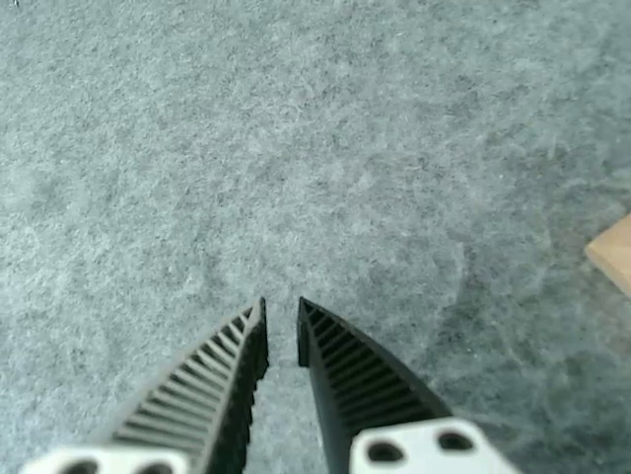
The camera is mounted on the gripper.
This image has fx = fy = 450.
Tell me which of the spot at pixel <464, 439> and the spot at pixel <35, 163> is more distant from the lens.
A) the spot at pixel <464, 439>
B) the spot at pixel <35, 163>
B
Tell me how far into the scene the spot at pixel <67, 357> sits, measured from the camera.
A) 31.3 centimetres
B) 18.8 centimetres
C) 52.0 centimetres
B
Is it the spot at pixel <153, 91> or the spot at pixel <263, 176> that's farther from the camera?
A) the spot at pixel <153, 91>
B) the spot at pixel <263, 176>
A
Compute the depth of the spot at pixel <154, 358> in camera coordinates.
A) 38.5 centimetres
B) 83.7 centimetres
C) 8.2 centimetres
D) 17.7 centimetres
D
Depth to the spot at pixel <515, 267>, please.
A) 15.0 centimetres
B) 26.0 centimetres
C) 8.6 centimetres
A
The spot at pixel <464, 439> from the spot at pixel <263, 176>, distance?
A) 13.2 centimetres
B) 26.3 centimetres
C) 9.3 centimetres
D) 18.6 centimetres
A
